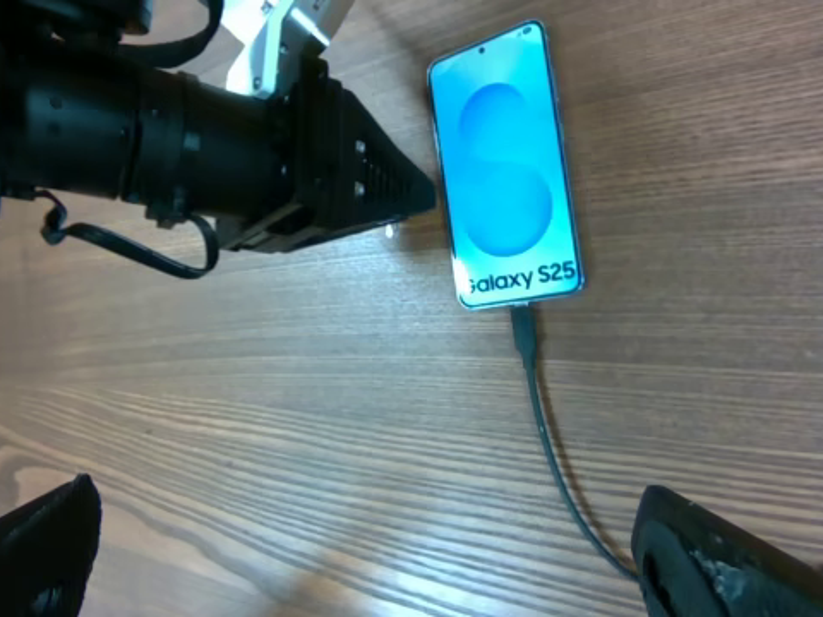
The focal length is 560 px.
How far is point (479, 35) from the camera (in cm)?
32.1
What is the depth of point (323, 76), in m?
0.231
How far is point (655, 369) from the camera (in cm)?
27.3
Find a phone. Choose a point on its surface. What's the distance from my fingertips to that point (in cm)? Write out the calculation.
Where the fingertips would meet: pixel (365, 511), depth ~ 9.5 cm
Phone: pixel (492, 79), depth ~ 30.7 cm
Forward = object depth - fingertip depth = 30.7 - 9.5 = 21.2 cm
Right of the fingertips ~ 7.0 cm
Down from the fingertips ~ -16.1 cm
Straight-line distance = sqrt(forward**2 + right**2 + down**2) = sqrt(21.2**2 + 7.0**2 + (-16.1)**2) = 27.5 cm
